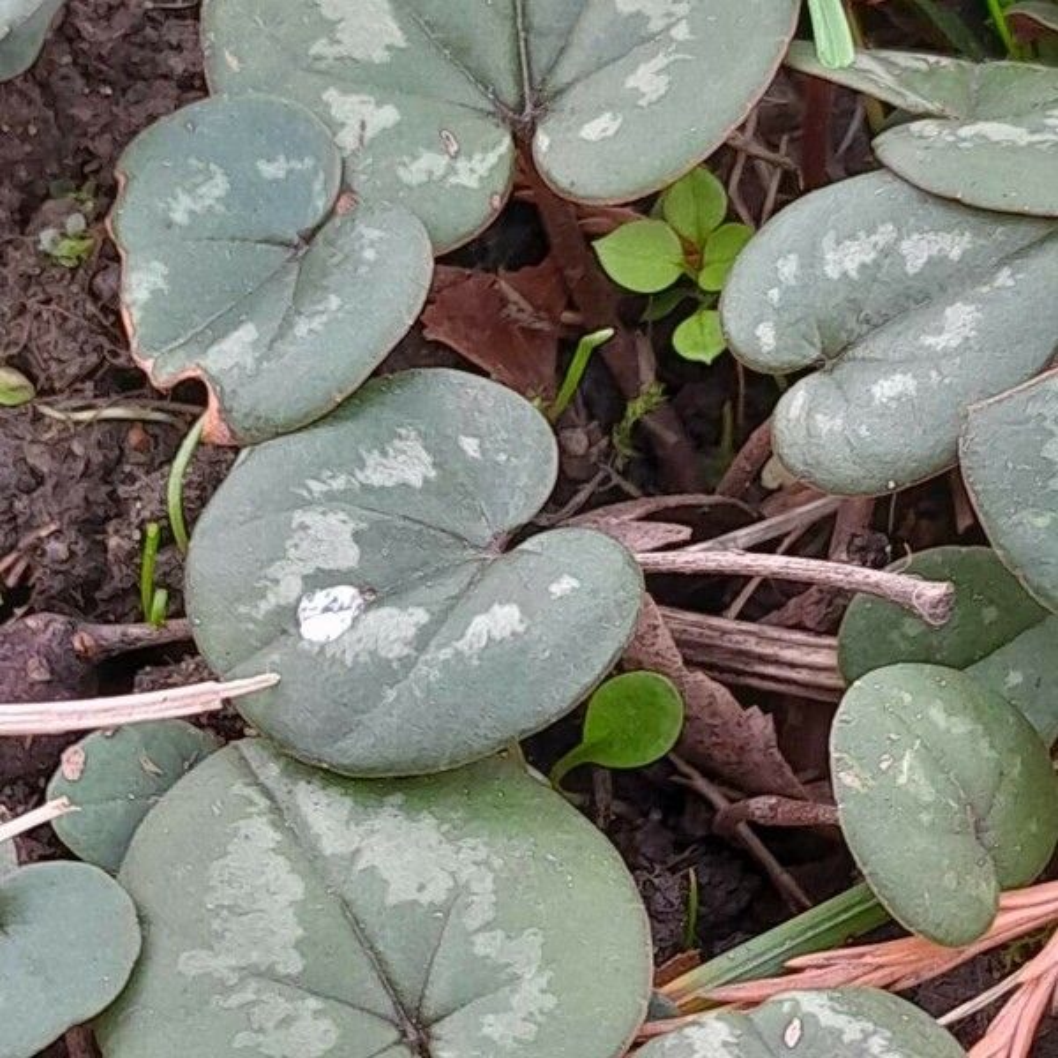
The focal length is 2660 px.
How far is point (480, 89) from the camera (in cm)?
21.0
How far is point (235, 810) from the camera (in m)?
0.195
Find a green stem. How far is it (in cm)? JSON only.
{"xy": [782, 947], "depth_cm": 20.4}
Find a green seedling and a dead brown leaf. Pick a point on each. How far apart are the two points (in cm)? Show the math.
Green seedling: pixel (681, 260), depth: about 22.3 cm
Dead brown leaf: pixel (501, 323), depth: about 22.9 cm
Offset across the image: about 1.6 cm
Depth offset = 22.9 - 22.3 = 0.6 cm
Total distance = sqrt(offset across the image^2 + depth offset^2) = sqrt(1.6^2 + 0.6^2) = 1.7 cm
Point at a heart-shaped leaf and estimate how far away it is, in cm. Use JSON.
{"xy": [406, 582], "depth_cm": 19.6}
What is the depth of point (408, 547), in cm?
19.7
